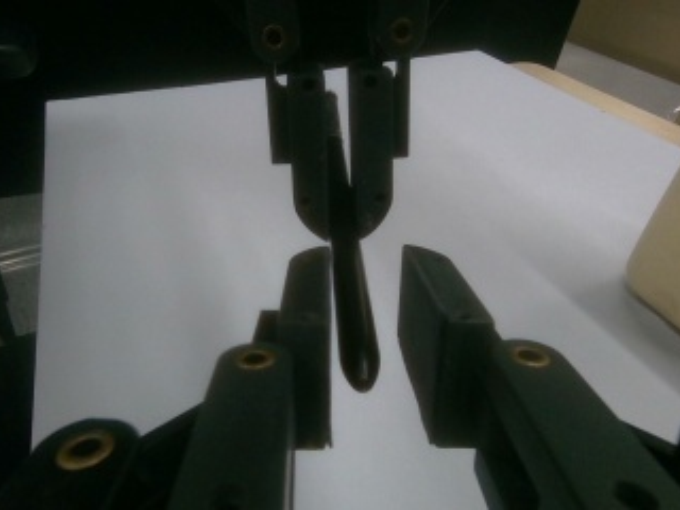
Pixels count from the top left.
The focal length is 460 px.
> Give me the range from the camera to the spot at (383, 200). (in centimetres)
Depth: 11.4 cm.
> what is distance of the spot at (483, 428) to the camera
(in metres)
The spot at (483, 428) sits about 0.075 m away.
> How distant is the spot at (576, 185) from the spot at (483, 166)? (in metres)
Around 0.068 m.
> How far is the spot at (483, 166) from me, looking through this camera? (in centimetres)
Approximately 35.9 cm.
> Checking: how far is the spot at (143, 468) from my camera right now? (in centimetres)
Looks like 6.0 cm.
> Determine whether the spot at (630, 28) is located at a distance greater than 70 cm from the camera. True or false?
True
